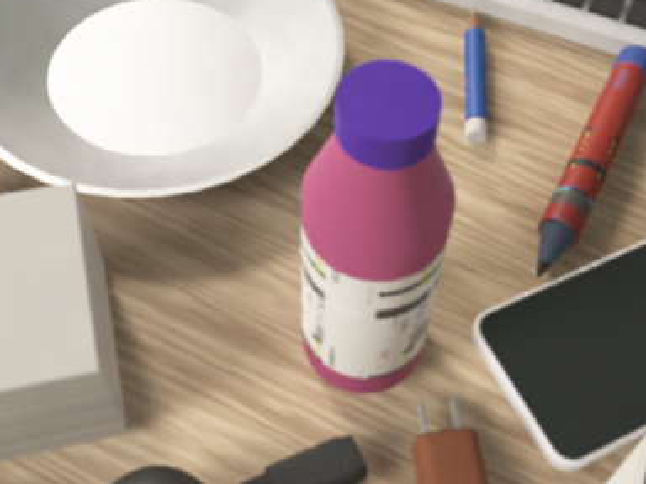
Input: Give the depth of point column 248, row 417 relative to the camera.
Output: 365 mm.
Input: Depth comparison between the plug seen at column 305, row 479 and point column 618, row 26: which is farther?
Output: Point column 618, row 26.
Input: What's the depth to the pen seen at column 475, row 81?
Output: 450 mm.
